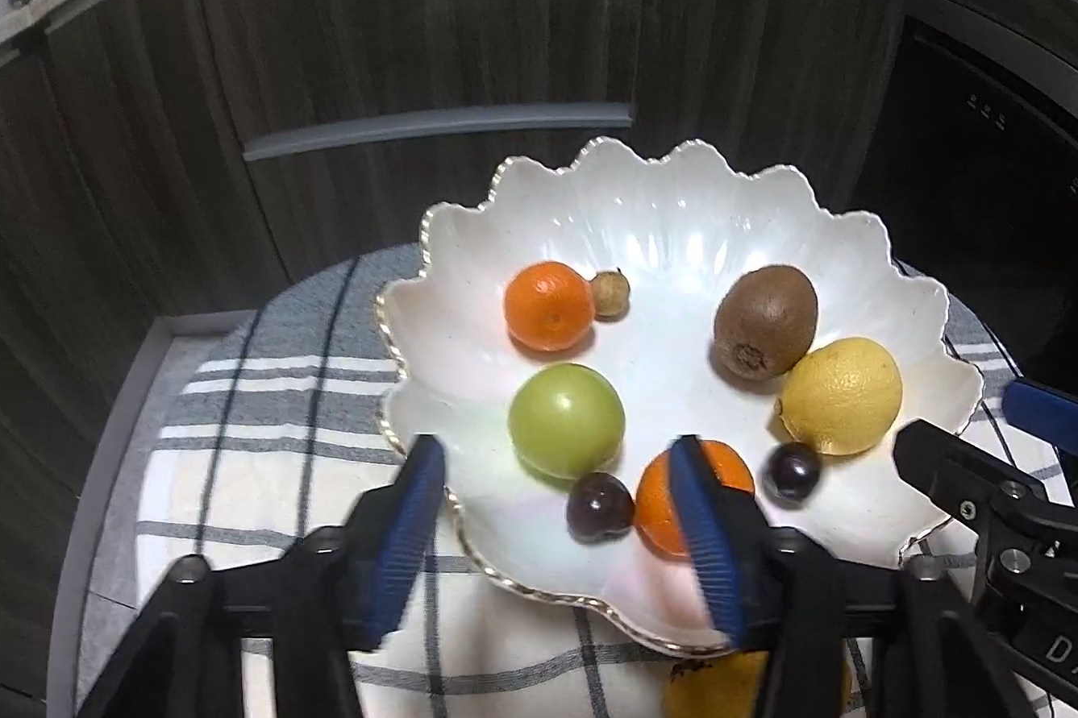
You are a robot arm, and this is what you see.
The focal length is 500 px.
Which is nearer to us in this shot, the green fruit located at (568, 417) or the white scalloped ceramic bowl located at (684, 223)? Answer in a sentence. Weighing the green fruit located at (568, 417) against the white scalloped ceramic bowl located at (684, 223) for camera distance, the nearer is the green fruit.
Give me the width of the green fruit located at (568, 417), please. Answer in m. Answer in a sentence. The span of the green fruit located at (568, 417) from edge to edge is 0.045 metres.
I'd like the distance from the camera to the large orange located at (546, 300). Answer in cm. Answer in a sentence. The large orange located at (546, 300) sits 23.7 centimetres from the camera.
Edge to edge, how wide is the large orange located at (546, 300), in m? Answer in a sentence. The true width of the large orange located at (546, 300) is 0.044 metres.
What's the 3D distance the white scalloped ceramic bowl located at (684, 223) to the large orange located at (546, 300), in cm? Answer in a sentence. From the white scalloped ceramic bowl located at (684, 223) to the large orange located at (546, 300) it is 12.1 centimetres.
